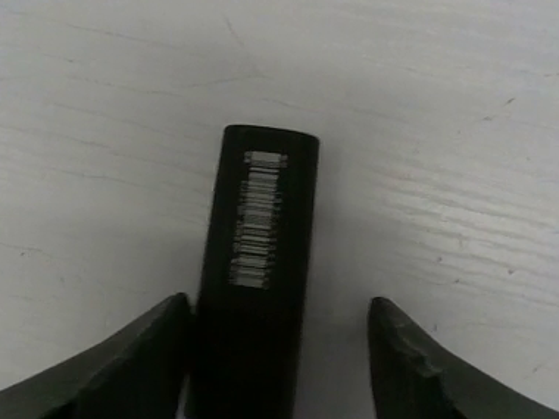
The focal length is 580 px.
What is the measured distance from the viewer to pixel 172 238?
0.495 ft

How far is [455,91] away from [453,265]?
44 millimetres

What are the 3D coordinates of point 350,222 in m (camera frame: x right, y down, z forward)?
(0.018, 0.004, 0.147)

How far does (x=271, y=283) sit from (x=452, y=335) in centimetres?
5.0

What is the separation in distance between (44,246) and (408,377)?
0.338 feet

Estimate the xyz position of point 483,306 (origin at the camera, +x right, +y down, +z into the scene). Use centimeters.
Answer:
(5.3, 2.5, 14.5)

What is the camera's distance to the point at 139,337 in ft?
0.373

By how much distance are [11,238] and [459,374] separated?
0.120 meters

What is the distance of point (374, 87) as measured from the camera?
0.479 feet

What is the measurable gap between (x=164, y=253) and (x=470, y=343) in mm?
83

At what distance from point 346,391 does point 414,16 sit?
0.319 ft

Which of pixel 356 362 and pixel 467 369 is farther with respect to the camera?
pixel 356 362

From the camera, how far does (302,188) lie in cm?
13.8

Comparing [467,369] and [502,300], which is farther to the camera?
[502,300]

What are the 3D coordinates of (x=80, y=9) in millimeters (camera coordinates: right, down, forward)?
(-51, -51, 152)

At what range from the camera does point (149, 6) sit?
5.91 inches

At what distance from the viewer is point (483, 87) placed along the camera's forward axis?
0.472 feet

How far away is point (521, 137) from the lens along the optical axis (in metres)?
0.143

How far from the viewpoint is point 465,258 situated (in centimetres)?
14.5

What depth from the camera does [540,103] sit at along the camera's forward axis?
143mm
